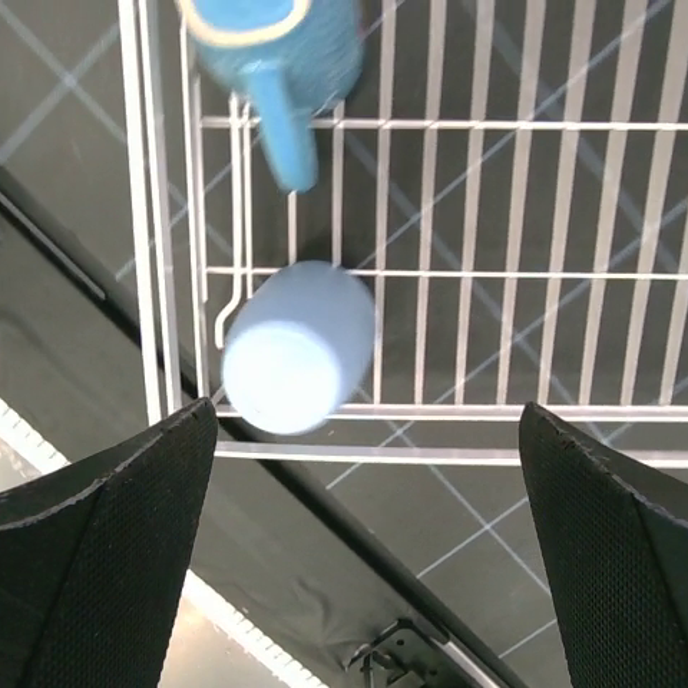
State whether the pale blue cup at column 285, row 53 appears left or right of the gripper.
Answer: Pretty sure it's left.
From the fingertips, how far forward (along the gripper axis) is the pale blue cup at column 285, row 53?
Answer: The pale blue cup at column 285, row 53: 146 millimeters.
